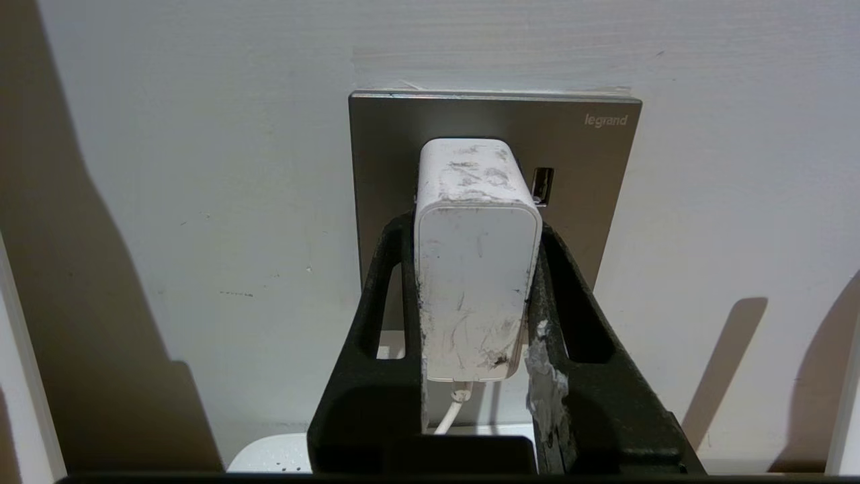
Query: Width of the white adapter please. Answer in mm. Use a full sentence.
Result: Measured across, the white adapter comes to 30 millimetres.
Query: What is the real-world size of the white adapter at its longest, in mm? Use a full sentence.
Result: The longest side of the white adapter is approximately 70 millimetres.
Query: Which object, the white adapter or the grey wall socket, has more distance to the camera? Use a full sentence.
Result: Of the white adapter and the grey wall socket, the more distant from the viewpoint is the grey wall socket.
